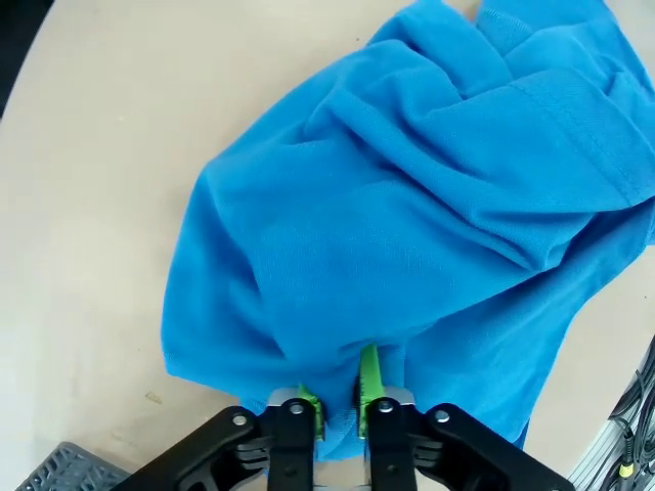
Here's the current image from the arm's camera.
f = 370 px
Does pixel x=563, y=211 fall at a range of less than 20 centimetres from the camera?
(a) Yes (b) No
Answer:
a
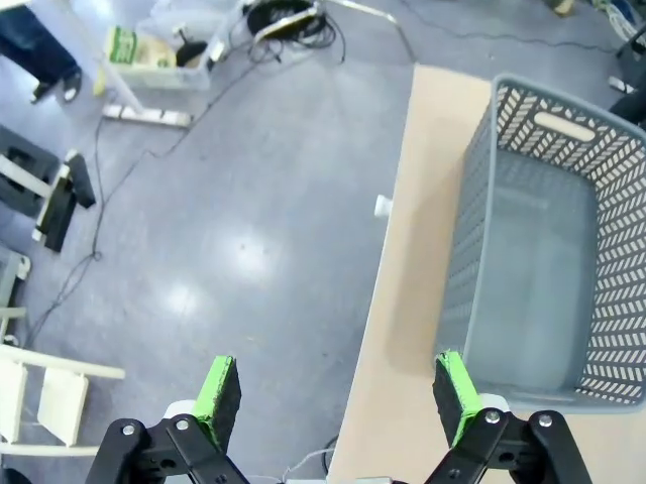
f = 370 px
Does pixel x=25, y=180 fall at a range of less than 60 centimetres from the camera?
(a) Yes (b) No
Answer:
b
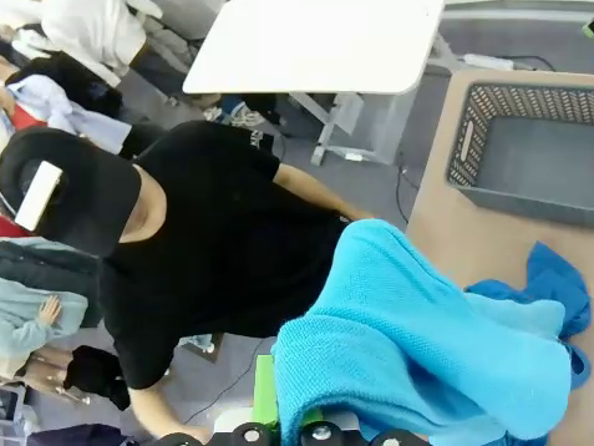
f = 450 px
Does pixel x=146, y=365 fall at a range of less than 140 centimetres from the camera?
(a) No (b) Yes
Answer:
b
